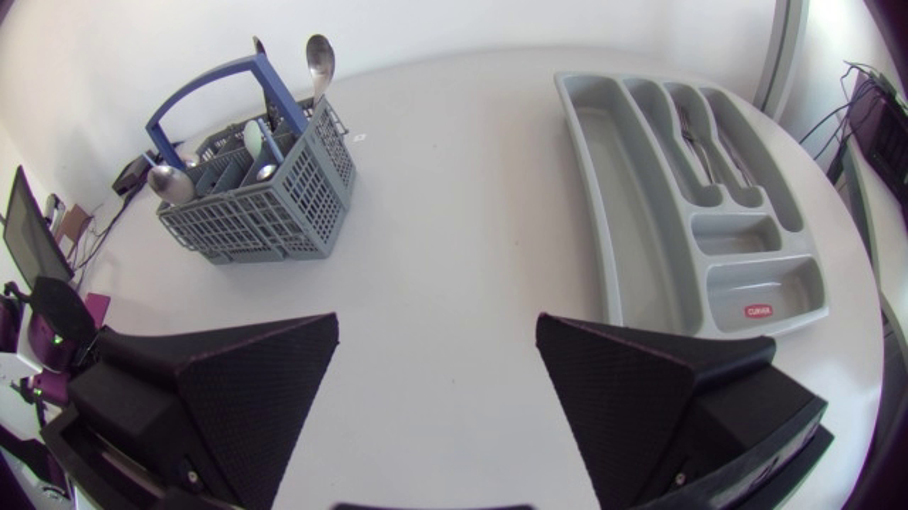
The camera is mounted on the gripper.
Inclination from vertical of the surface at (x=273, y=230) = 3 degrees
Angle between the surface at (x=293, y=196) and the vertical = 3 degrees
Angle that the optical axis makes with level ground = 55 degrees
